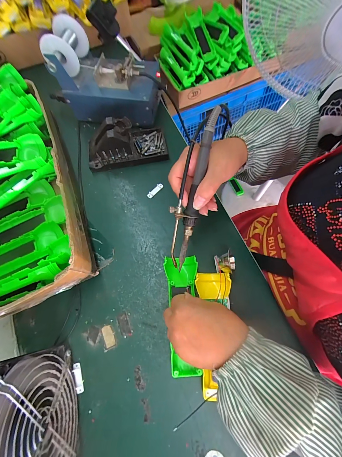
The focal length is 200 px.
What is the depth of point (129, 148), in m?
0.364
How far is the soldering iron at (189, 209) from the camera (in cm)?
25.6
